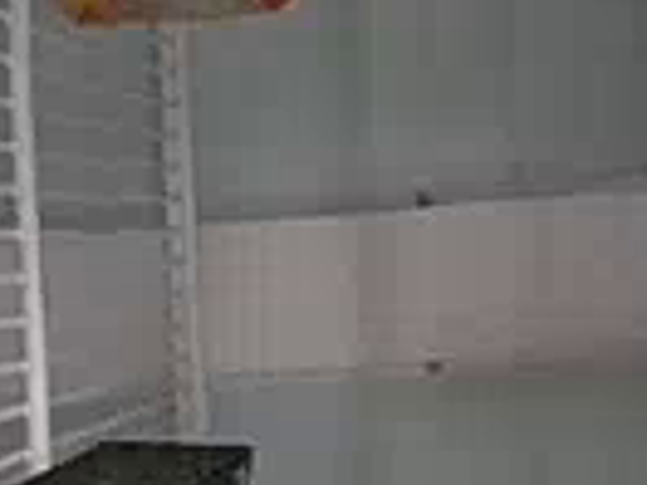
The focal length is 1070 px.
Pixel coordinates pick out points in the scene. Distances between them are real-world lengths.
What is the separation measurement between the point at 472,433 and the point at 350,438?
68 millimetres

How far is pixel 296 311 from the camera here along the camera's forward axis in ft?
2.025

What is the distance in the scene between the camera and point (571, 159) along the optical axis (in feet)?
1.905

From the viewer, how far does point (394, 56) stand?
0.607 meters

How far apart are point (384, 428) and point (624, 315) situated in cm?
14.8

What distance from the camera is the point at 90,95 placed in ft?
1.922

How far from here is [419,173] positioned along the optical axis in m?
0.606

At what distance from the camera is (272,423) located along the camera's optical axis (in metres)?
0.627

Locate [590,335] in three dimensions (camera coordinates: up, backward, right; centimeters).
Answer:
(-5.2, -57.2, 14.5)

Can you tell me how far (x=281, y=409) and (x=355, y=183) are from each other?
0.430ft

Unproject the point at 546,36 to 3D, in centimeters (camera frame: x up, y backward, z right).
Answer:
(11.4, -58.1, 12.2)

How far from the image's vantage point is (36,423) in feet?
1.491

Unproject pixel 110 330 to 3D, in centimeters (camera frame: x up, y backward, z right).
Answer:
(-4.3, -58.4, -10.0)

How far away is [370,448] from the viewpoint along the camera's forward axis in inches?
24.20

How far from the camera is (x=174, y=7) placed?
0.471 m

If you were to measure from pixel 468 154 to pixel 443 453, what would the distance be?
16.7 centimetres
